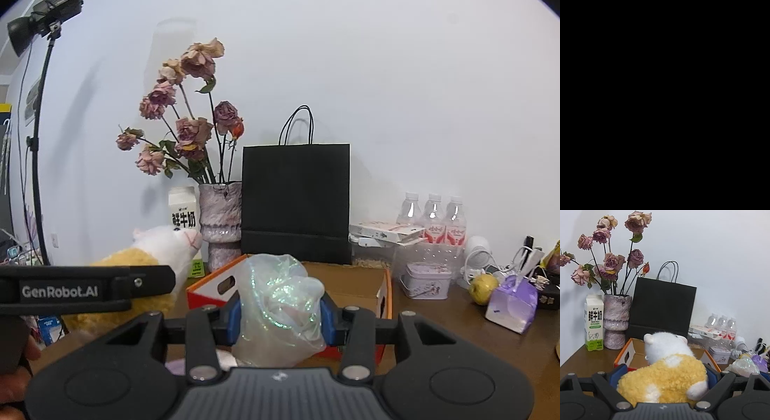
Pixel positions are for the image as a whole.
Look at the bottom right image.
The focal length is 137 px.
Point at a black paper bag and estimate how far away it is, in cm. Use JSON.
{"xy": [663, 308], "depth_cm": 55.5}
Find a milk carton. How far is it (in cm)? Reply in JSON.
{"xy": [594, 323], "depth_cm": 50.2}
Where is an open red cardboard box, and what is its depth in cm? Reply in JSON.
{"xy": [635, 354], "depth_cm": 56.9}
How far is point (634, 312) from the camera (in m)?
0.550
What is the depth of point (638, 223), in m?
0.284
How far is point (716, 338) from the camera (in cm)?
55.8
